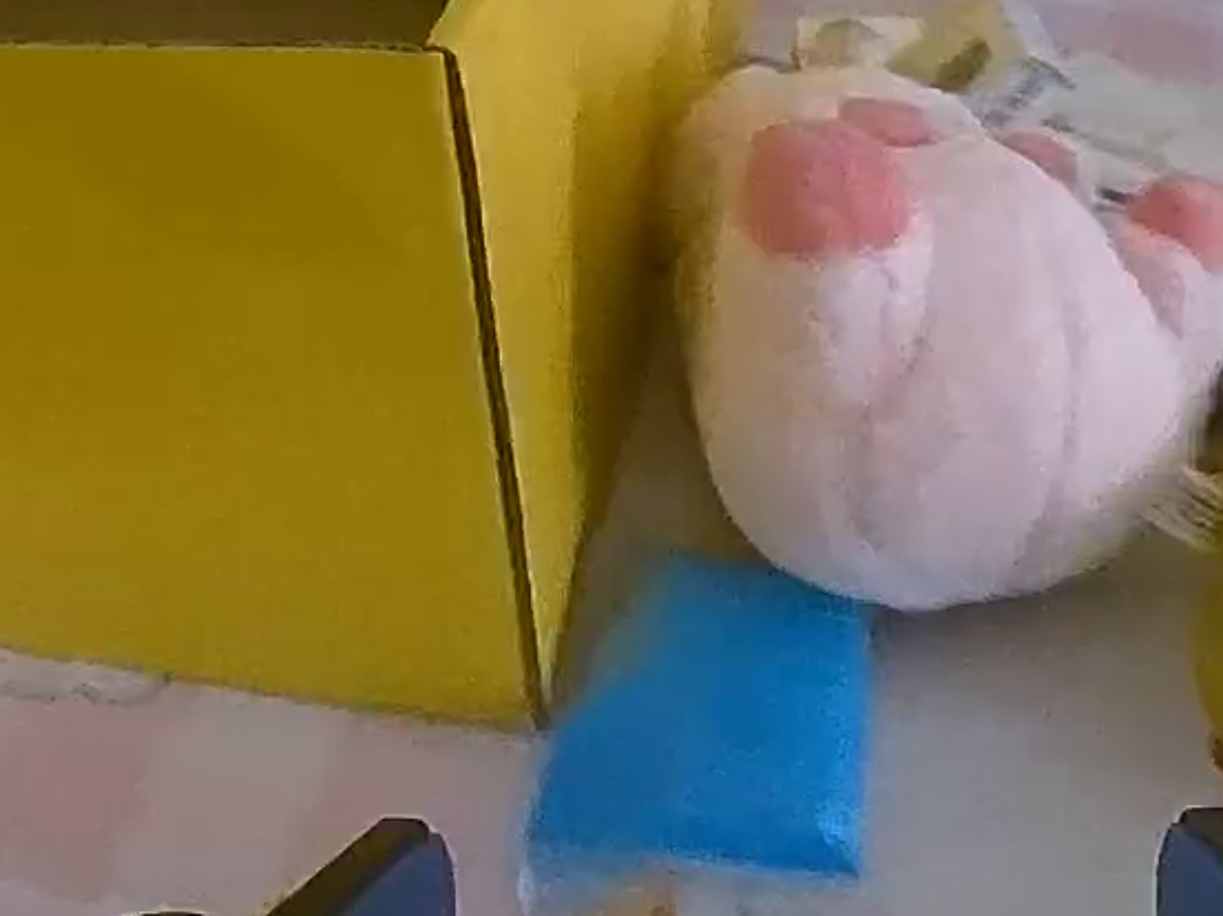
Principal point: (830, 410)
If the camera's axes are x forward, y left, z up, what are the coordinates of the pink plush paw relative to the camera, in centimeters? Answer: [22.0, -1.7, 1.5]
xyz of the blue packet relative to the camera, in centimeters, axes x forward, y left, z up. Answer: [23.7, 1.6, -4.4]
